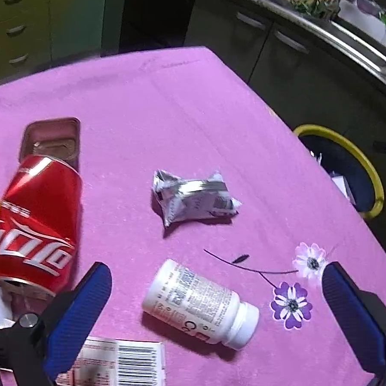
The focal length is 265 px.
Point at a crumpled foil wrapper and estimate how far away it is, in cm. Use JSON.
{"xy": [195, 199], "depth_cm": 24.2}
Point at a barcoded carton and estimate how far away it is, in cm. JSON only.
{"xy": [117, 371], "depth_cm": 12.4}
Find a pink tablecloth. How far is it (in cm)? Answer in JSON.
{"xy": [175, 117], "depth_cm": 34.6}
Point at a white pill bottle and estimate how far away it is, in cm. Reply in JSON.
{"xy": [200, 304], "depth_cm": 17.2}
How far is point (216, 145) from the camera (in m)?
0.34
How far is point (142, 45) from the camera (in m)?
1.29
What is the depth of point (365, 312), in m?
0.07
